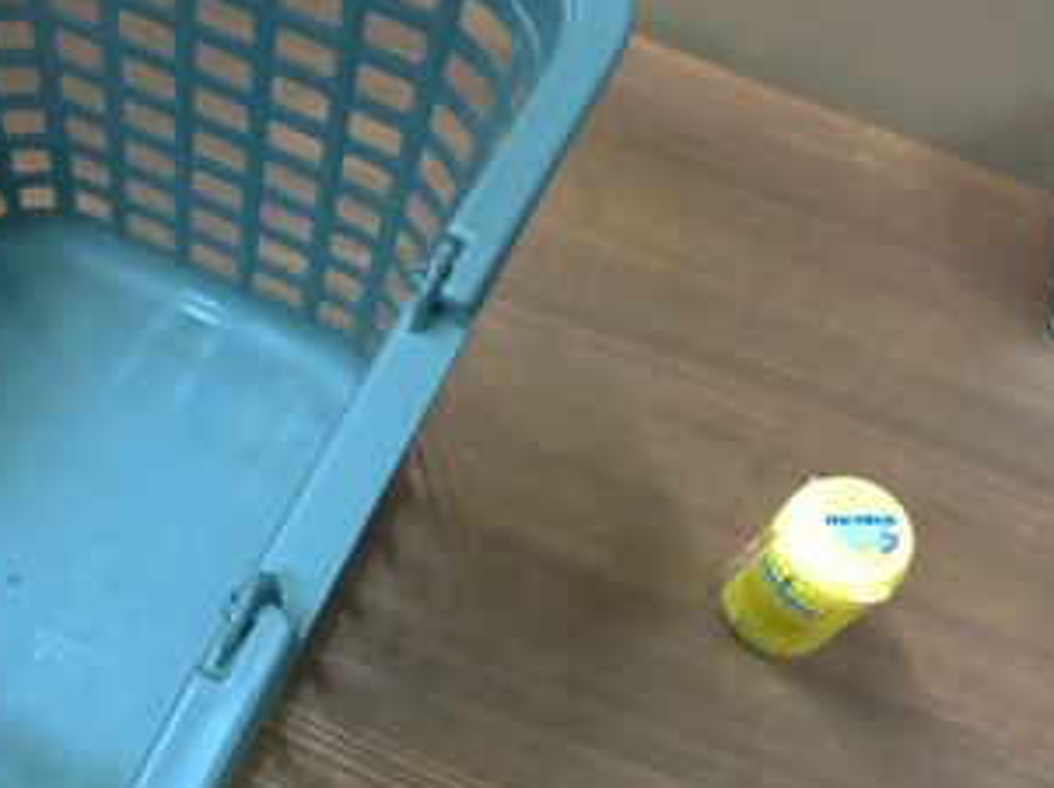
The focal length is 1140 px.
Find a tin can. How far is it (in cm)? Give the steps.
Location: (824, 565)
Endpoints: (773, 523), (862, 612)
Apparent size = sqrt((862 - 773)^2 + (612 - 523)^2) = 126 px
True size ≈ 5.2 cm
Distance from the camera = focal length * true size / apparent size = 1140 * 5.2 / 126 = 47.0 cm
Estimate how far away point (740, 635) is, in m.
0.55
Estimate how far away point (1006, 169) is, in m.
0.74
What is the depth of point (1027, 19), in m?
0.66
